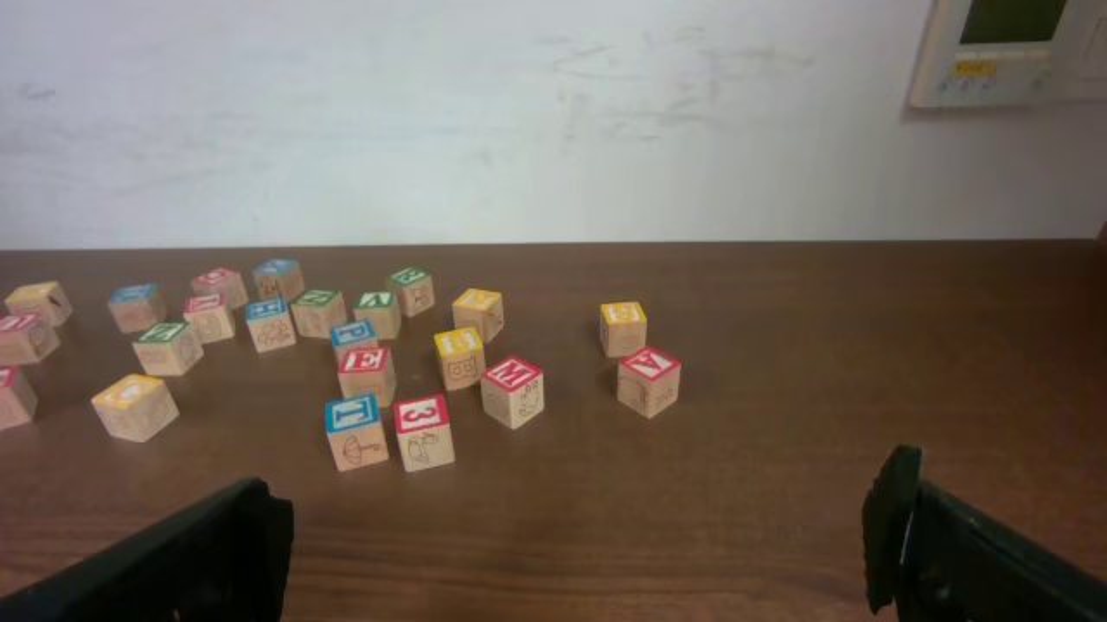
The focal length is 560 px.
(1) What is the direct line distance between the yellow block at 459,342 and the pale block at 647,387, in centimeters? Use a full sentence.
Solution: A straight line from the yellow block at 459,342 to the pale block at 647,387 would be 13.5 centimeters long.
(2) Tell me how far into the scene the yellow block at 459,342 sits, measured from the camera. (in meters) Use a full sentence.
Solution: The distance between the lens and the yellow block at 459,342 is 0.399 meters.
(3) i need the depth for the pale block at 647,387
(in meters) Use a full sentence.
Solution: The pale block at 647,387 sits 0.360 meters from the camera.
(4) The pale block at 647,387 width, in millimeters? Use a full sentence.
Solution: To fit around the pale block at 647,387, the fingers should spread 44 millimeters.
